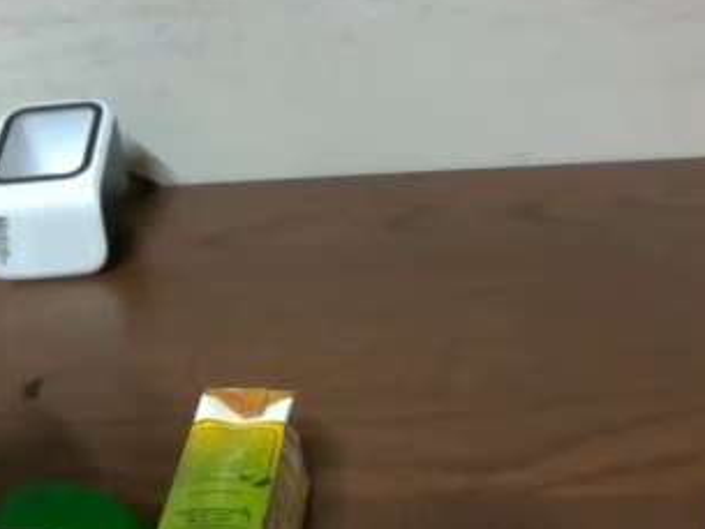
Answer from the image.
> Give the range difference of the point at (15, 8) relative to the point at (352, 504).
24.6 centimetres farther.
> Okay, the point at (634, 252) versus the point at (528, 153): which one's closer to the camera?
The point at (634, 252) sits closer.
> I need to know which is nearer the camera, the point at (174, 516) or the point at (394, 5).
The closer one is the point at (174, 516).
> What's the z-distance of the point at (193, 40) from the camera?
About 56.8 centimetres.
> How far do you reckon the point at (528, 153) is from the point at (634, 252)?
Around 15.2 centimetres, point to point.
> What is the direct line distance between the point at (394, 5) and the point at (193, 40)?
I get 15.3 centimetres.
